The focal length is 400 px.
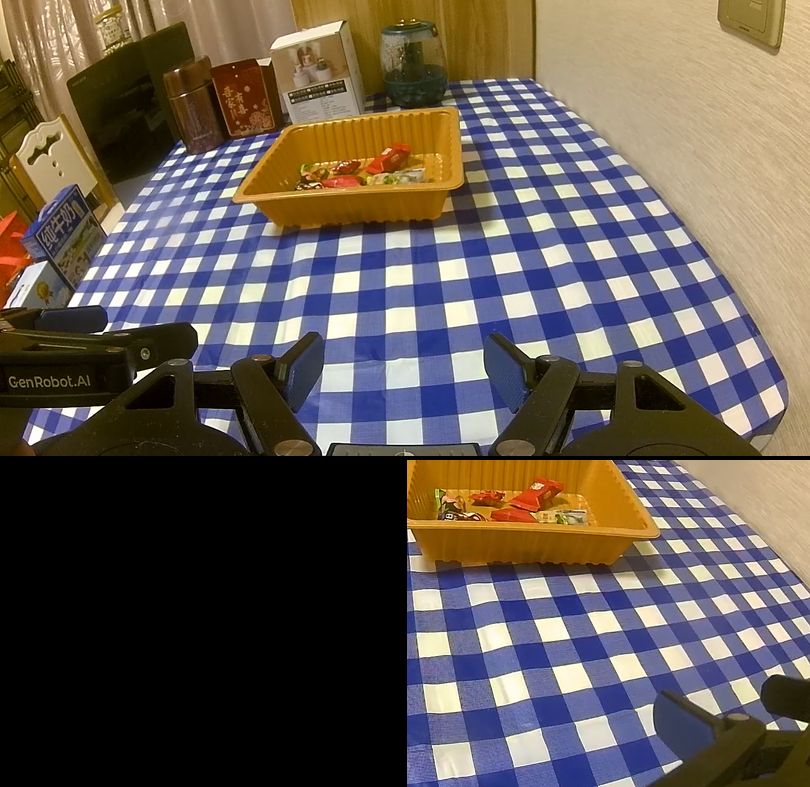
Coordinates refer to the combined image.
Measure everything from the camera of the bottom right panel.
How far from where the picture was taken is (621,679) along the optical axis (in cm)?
35.8

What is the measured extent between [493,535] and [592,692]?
0.591 ft

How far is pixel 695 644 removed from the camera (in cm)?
41.7

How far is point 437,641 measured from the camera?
1.092 ft

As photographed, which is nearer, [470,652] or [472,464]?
[470,652]

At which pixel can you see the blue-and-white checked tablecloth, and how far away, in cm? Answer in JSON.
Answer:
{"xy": [479, 631], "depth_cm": 35.4}

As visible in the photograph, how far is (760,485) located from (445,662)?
560 millimetres

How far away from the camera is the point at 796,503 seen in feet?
1.842

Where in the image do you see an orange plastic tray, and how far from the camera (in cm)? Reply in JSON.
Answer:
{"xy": [522, 548], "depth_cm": 40.9}

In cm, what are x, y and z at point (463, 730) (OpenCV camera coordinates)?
(-10.6, 8.2, 28.2)

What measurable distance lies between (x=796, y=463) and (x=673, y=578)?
29.3 centimetres

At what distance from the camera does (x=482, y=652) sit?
1.116ft

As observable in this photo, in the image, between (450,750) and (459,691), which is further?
(459,691)

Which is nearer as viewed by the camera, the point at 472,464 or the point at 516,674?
the point at 516,674

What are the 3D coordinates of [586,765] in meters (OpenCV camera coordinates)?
(-0.013, 0.107, 0.291)

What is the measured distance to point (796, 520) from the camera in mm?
570

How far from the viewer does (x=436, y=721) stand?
27.9 centimetres

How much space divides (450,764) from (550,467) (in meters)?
0.423

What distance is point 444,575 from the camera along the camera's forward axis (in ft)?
1.278
